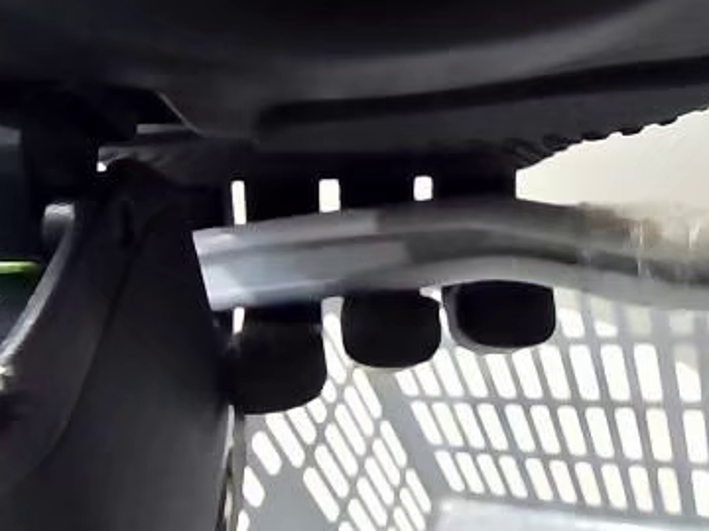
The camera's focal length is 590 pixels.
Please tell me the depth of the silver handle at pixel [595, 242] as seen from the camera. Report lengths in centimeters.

Roughly 10.0 cm.

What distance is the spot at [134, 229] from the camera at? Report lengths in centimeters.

Roughly 6.6 cm.

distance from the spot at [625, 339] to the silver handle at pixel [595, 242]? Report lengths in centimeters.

Around 22.1 cm, point to point.

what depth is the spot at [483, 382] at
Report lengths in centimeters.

Maybe 32.0 cm.

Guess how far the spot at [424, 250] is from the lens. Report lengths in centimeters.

Estimated at 10.1 cm.

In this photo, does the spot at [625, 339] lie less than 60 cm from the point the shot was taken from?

yes

